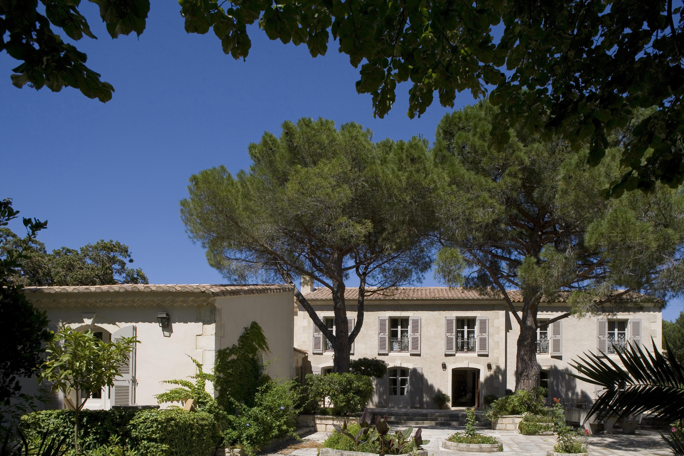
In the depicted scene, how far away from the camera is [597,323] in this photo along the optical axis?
72.5ft

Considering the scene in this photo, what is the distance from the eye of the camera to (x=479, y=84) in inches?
199

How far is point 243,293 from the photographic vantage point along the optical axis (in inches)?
429

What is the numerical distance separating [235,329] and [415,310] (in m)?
13.3

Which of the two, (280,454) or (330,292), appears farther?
(330,292)

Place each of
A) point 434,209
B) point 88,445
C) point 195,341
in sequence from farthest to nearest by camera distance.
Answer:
point 434,209 > point 195,341 > point 88,445

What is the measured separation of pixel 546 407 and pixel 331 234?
8101 mm

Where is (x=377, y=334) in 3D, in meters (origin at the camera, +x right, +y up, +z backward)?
(1.46, -4.32, -23.19)

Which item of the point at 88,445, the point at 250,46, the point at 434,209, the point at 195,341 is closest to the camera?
the point at 250,46

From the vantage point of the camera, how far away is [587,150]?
14234mm

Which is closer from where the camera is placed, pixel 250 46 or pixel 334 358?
pixel 250 46

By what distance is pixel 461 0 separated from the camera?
13.9ft

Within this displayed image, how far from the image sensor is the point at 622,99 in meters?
4.37

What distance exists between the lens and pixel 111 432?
732 cm

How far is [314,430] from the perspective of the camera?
1395cm

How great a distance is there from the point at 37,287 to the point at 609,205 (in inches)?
504

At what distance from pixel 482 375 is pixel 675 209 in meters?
11.2

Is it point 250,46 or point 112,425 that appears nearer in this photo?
point 250,46

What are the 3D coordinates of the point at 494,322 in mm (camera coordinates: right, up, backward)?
(6059, -3738, -22594)

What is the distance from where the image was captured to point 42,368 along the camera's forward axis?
5539mm

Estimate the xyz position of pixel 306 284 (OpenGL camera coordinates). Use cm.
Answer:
(-103, -166, -1681)

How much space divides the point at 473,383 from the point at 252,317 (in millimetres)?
15592

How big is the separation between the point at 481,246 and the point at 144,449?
11181 millimetres
